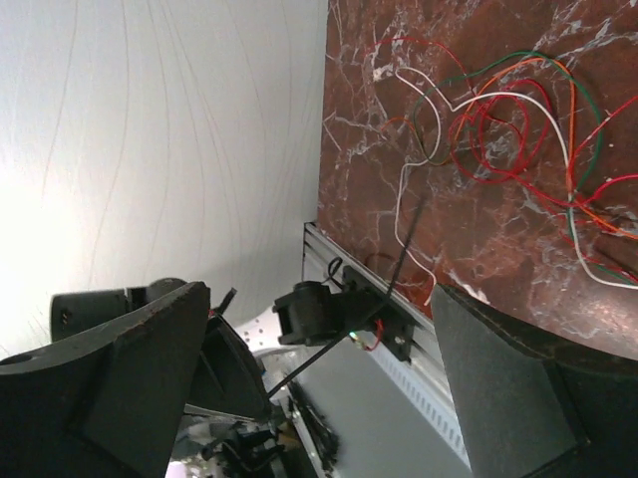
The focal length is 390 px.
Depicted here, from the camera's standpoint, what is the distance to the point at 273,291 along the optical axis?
903mm

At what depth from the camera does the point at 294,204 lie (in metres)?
0.840

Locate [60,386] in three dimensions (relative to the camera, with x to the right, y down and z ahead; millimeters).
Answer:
(-44, 25, 65)

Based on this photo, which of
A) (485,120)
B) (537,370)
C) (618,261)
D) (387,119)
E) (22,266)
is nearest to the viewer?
(537,370)

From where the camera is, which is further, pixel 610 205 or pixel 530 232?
pixel 530 232

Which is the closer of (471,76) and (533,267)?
(533,267)

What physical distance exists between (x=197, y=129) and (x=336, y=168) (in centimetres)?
26.6

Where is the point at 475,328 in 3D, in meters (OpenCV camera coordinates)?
(0.041, 0.023, 0.105)

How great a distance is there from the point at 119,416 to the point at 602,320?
12.89 inches

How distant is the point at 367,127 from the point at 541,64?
0.289m

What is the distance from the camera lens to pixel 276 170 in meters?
0.798

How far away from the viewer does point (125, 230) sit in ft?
2.416

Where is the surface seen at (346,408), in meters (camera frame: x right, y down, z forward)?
(0.047, 0.317, 0.740)

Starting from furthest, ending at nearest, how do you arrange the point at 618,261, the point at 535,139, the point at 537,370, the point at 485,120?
the point at 485,120 > the point at 535,139 > the point at 618,261 > the point at 537,370

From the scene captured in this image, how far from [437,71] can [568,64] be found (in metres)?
0.158

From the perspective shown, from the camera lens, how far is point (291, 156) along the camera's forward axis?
79.6 cm

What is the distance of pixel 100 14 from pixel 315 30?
352 mm

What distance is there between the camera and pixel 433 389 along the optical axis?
1.580 feet

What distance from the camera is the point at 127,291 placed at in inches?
14.15

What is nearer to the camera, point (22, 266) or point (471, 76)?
point (471, 76)

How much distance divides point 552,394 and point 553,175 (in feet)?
0.976

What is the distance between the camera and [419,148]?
473 millimetres

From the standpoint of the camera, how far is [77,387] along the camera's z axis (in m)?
0.070
